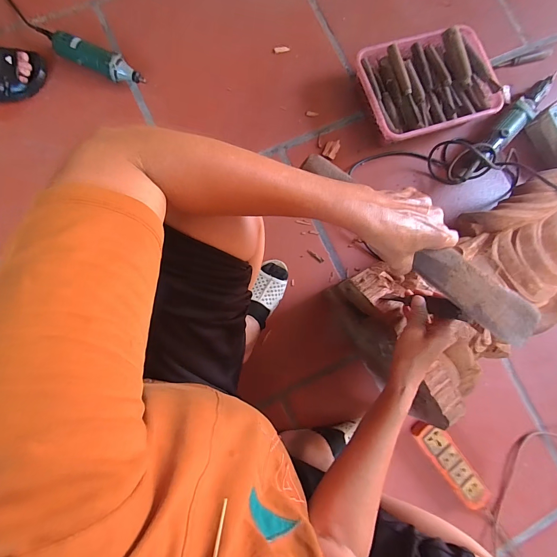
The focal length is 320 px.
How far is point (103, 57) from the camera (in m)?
0.697
